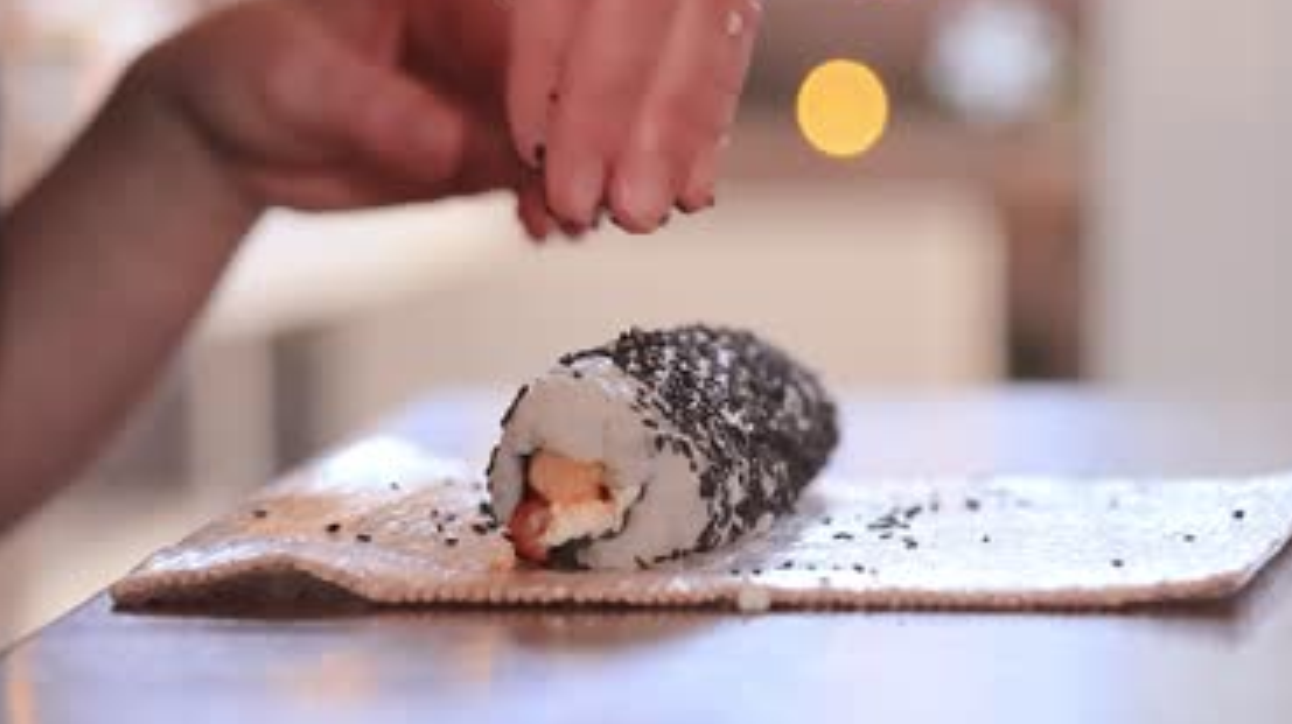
Depth of the sushi rolling mat at (796, 564) from the viewer? Tell me briefly.
Estimated at 93.9 centimeters.
What's the spatial distance between the sushi roll at (656, 449) and the spot at pixel (628, 421)? Tell me briefly.
About 0.8 centimeters, straight-line.
What depth would a depth sensor at the camera report for the sushi roll at (656, 449)? Tell me briefly.
It's roughly 94.9 centimeters from the lens.
Which one's further back, the spot at pixel (467, 61) or the spot at pixel (232, 568)? Tell me briefly.
The spot at pixel (467, 61) is deeper.
How far into the scene is the spot at pixel (628, 421), counting from the camera? Tell me briefly.
Maybe 94.7 centimeters.
What is the distance between the sushi rolling mat at (796, 564) and the spot at pixel (232, 568), measured point to point? Tell me briefly.
Somewhere around 11.4 centimeters.
The spot at pixel (1234, 592) — depth? Tell me briefly.
91.4 centimeters from the camera.
